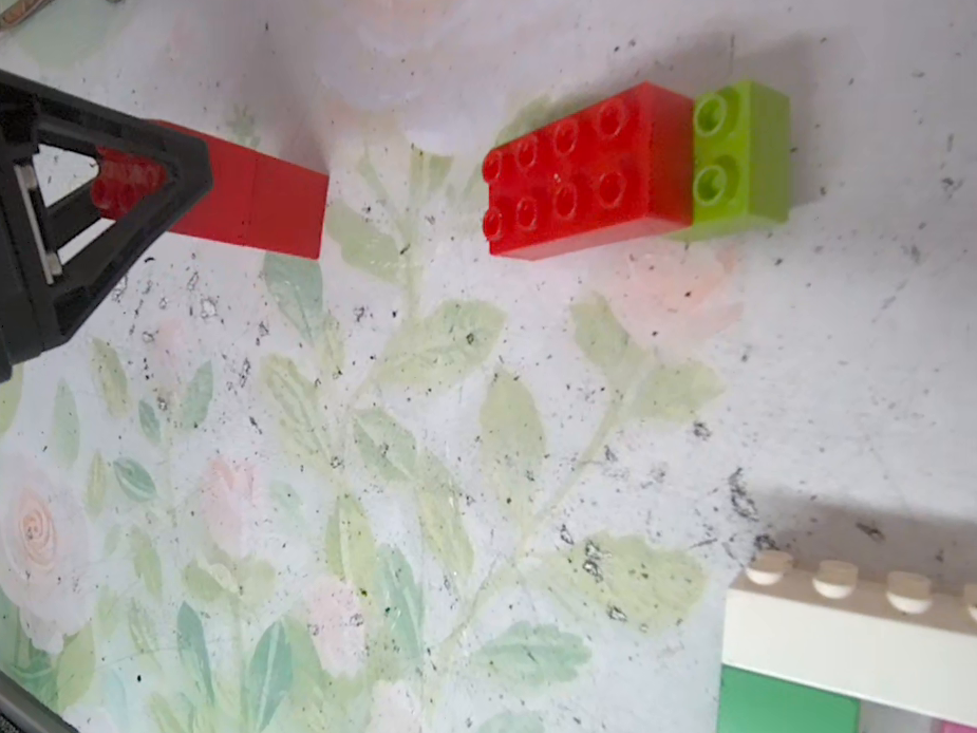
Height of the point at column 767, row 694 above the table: 3.1 centimeters
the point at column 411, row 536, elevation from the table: 0.0 centimeters
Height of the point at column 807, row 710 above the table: 3.1 centimeters
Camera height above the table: 21.9 centimeters
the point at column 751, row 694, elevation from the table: 3.1 centimeters
